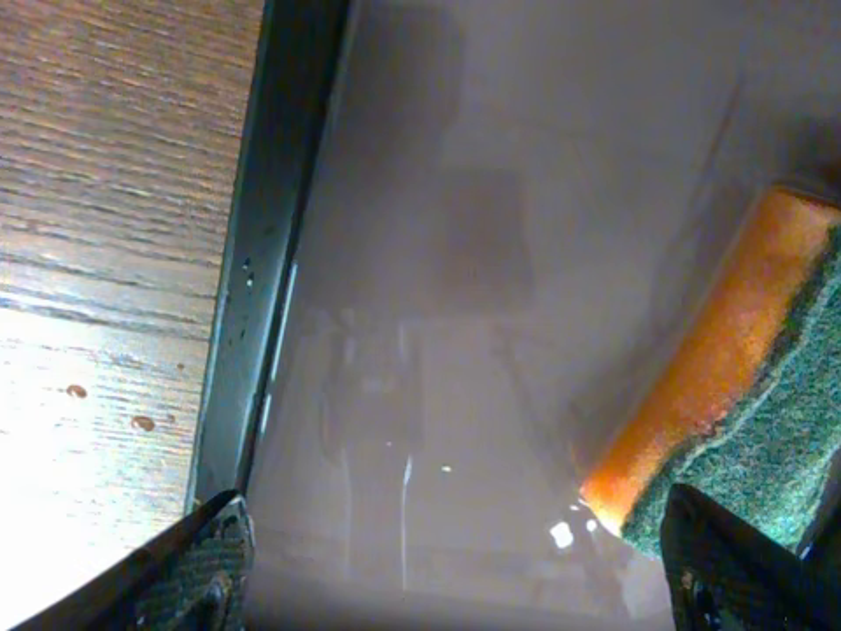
Determine how far the end effector tips are from the sponge. Answer in meters. Number only.
Answer:
0.092
